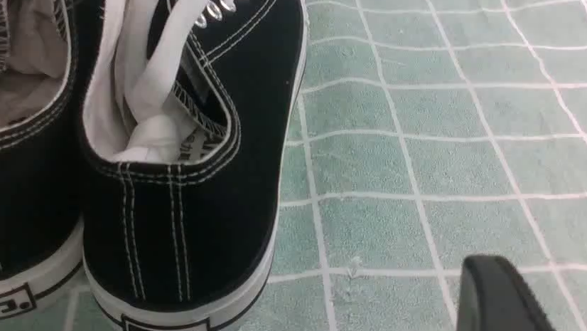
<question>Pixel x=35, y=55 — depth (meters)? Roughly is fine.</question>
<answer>I'd say 0.24 meters.</answer>
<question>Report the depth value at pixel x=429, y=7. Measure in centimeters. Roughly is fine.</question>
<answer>It's about 41 centimeters away.</answer>
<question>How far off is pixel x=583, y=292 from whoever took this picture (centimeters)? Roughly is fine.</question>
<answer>About 26 centimeters.</answer>
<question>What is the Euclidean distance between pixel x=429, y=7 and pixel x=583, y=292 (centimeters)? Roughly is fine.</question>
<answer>Best guess: 21 centimeters.</answer>
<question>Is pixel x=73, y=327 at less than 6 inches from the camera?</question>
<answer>no</answer>
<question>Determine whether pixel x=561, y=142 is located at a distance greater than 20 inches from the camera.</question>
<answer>no</answer>
